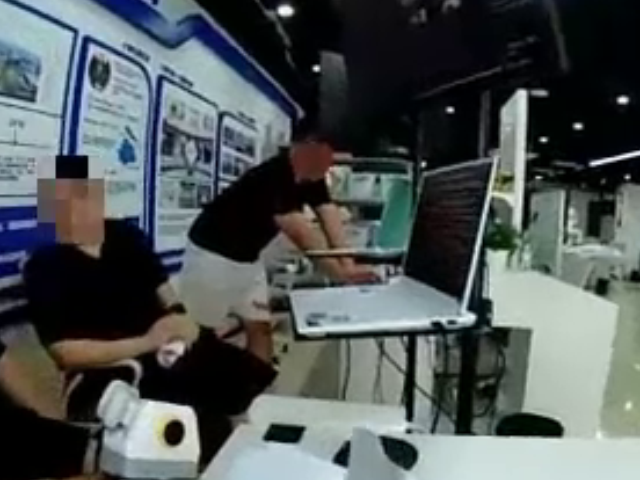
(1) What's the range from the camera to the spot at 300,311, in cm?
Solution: 77.5 centimeters
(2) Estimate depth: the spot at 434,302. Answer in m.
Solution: 0.759 meters
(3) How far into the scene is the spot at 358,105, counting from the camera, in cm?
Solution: 109.1 centimeters
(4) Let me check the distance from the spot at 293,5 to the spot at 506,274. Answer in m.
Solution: 2.517 meters
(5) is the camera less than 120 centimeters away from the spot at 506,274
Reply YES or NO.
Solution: NO
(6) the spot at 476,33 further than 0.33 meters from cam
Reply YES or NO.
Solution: YES
